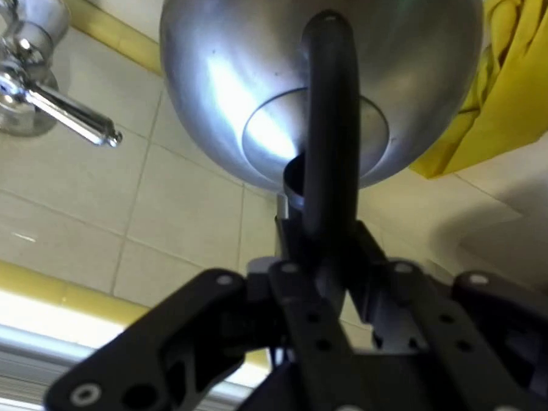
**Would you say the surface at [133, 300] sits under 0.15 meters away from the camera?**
No

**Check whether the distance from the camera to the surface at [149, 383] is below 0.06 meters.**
No

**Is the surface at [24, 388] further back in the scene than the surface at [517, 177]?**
No

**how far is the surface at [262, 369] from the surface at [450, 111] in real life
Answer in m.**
Around 0.26 meters

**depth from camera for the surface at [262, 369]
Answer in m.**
Around 0.38 meters

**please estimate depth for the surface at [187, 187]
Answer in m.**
Around 0.42 meters

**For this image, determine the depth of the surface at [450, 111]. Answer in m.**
Around 0.24 meters

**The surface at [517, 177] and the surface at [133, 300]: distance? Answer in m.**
Around 0.49 meters

